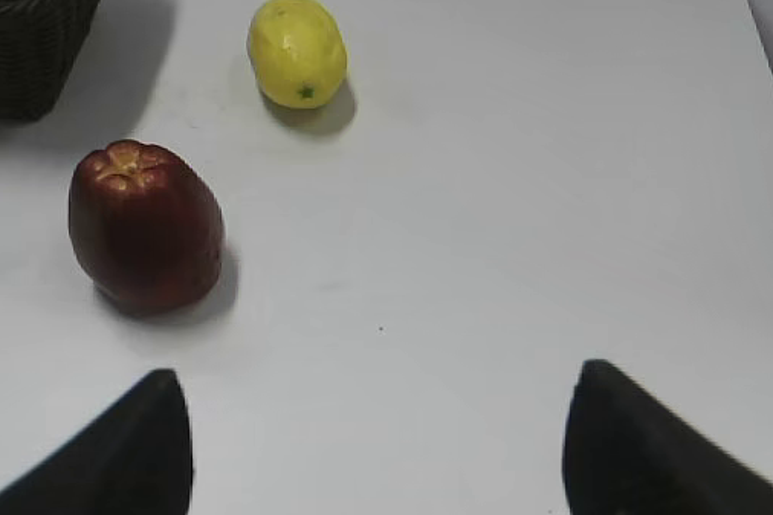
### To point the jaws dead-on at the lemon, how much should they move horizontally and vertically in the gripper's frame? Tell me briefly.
0.045m left and 0.007m up to line up with the lemon.

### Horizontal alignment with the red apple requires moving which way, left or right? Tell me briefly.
Left, that's it.

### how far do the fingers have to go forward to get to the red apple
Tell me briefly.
I'd say 0.223m.

